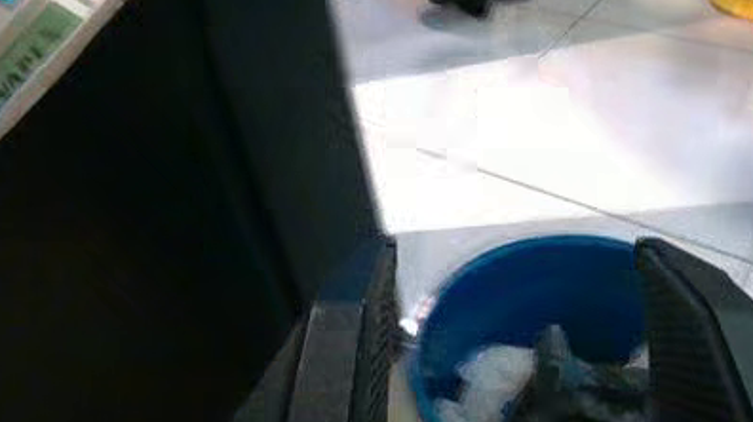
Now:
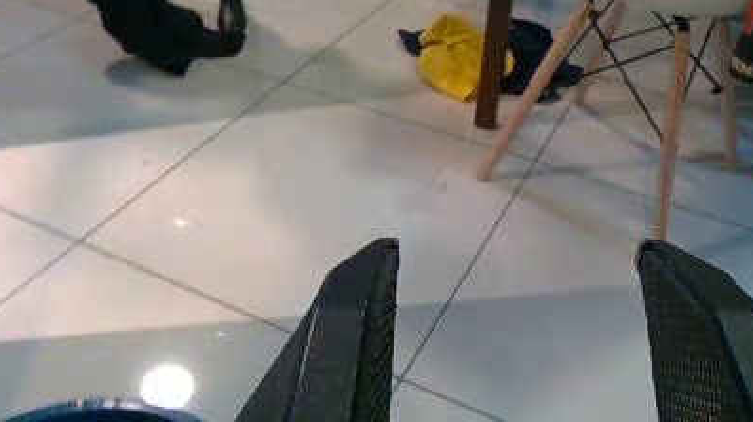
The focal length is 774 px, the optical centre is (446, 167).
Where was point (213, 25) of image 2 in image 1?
out of view
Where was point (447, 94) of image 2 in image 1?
[742, 17]
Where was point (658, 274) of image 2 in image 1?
on the gripper
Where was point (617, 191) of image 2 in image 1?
out of view
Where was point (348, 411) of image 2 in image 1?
on the gripper
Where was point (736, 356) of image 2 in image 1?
on the gripper
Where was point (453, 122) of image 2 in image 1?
out of view
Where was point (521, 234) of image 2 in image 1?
out of view
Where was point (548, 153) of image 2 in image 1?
out of view
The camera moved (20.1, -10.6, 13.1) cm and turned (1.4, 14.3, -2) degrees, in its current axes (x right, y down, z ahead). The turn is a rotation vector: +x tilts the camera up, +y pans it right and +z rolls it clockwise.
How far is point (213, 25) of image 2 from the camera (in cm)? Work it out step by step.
Match in image 1: out of view, so can't triangulate
Estimated depth ~ 168.1 cm
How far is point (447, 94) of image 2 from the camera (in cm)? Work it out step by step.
Match in image 1: (742, 17)
Lens distortion: small
Corrected for the turn = (742, 17) rotated by (-1.4, -14.3, 2) degrees = (540, 52)
Disparity in x = 540 - 447 = 93 px
Pixels from centre = 540 - 446 = 94 px
Depth = (focal length * move right - pixels from centre * move ahead) / disparity = (774 * 20.1 - 94 * 13.1) / 93 = (15557.4 - 1231.4) / 93 = 14326 / 93 = 154.0 cm
